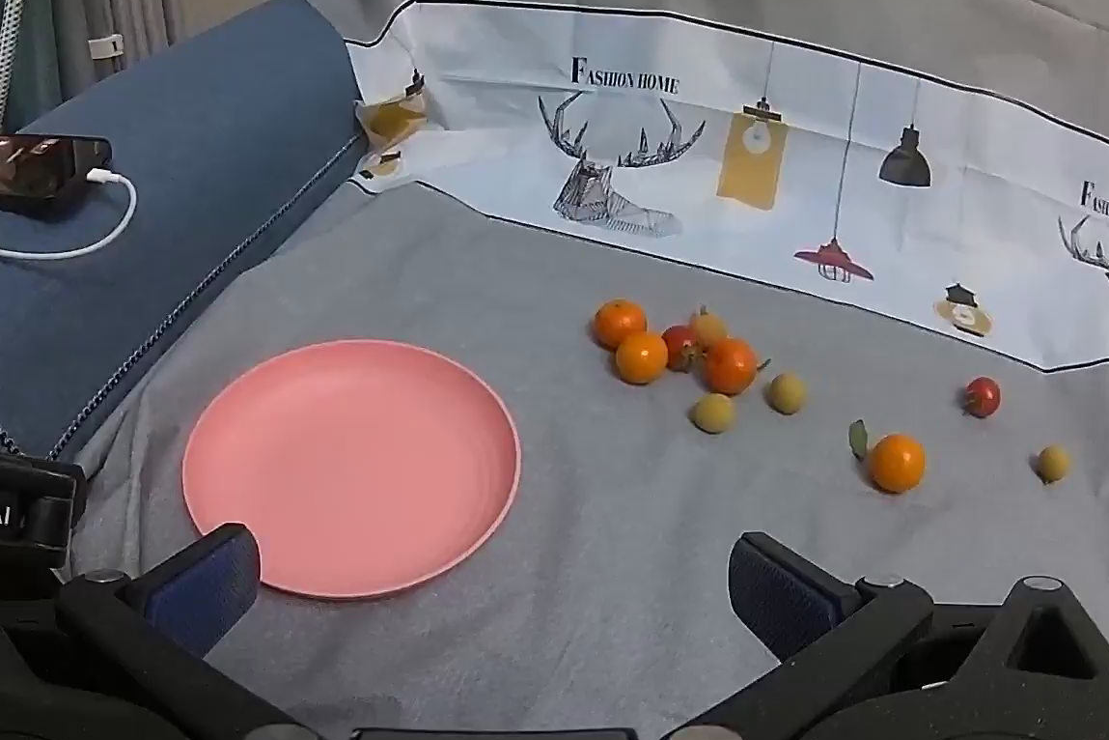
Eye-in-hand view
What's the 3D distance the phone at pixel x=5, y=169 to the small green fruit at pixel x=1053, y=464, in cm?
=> 77.6cm
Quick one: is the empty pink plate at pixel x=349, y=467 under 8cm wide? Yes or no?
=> no
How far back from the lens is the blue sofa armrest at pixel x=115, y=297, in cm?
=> 42.3cm
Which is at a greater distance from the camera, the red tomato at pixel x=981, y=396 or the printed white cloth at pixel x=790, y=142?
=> the printed white cloth
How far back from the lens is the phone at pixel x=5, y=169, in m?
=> 0.383m
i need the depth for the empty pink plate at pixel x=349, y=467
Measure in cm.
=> 43.5cm
